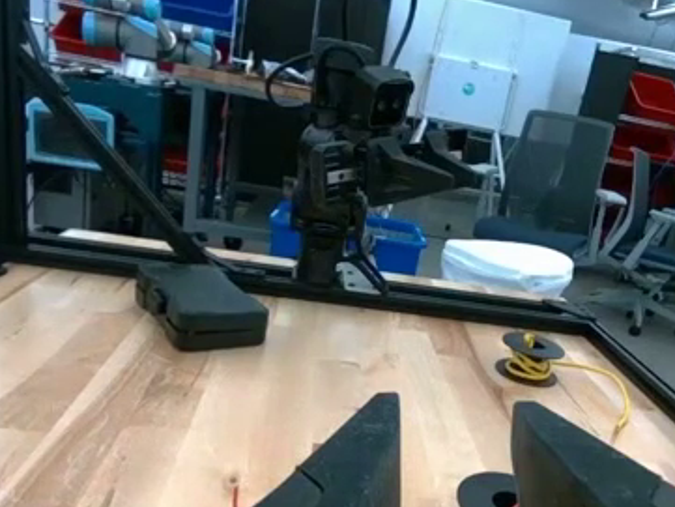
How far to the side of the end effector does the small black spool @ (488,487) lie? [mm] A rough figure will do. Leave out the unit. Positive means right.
43
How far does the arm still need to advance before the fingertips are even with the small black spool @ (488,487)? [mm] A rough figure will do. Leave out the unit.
223
